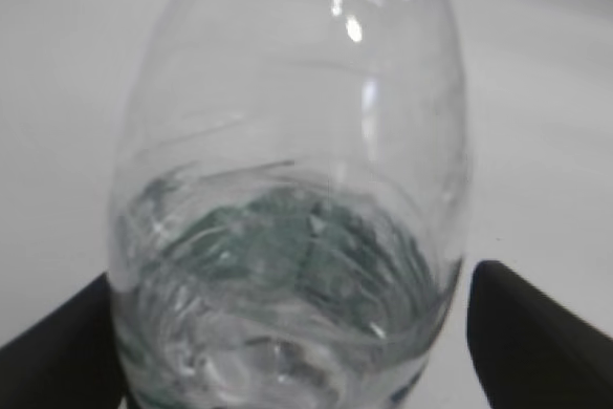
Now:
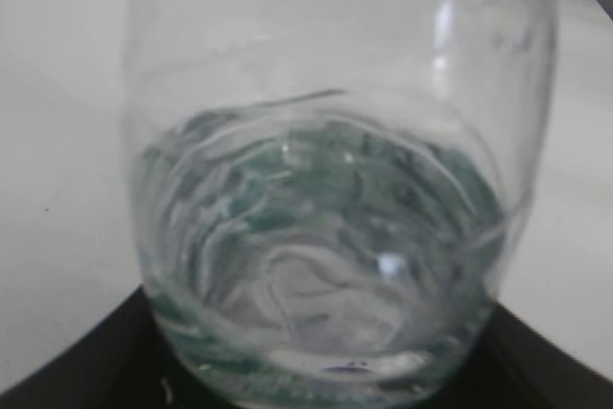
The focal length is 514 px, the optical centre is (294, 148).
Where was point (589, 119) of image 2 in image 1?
out of view
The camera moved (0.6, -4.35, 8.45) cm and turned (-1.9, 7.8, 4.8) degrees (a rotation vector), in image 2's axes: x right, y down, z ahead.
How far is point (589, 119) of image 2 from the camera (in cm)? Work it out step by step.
Match in image 1: out of view, so can't triangulate
Estimated depth ≈ 30.9 cm
